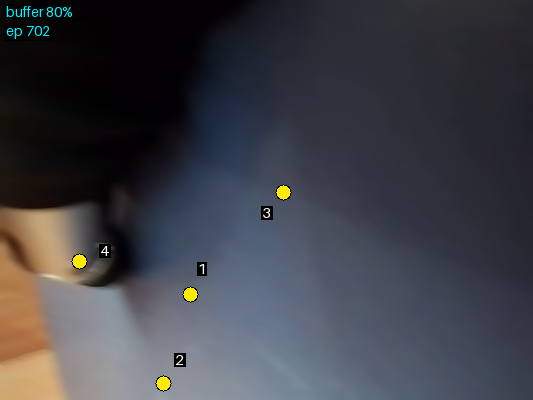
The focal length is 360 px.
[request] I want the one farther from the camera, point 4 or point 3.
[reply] point 4
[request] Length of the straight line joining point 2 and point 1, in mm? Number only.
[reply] 33
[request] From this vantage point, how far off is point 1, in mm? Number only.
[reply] 77
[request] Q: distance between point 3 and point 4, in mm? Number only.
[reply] 59
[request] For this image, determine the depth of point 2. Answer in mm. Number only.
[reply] 92
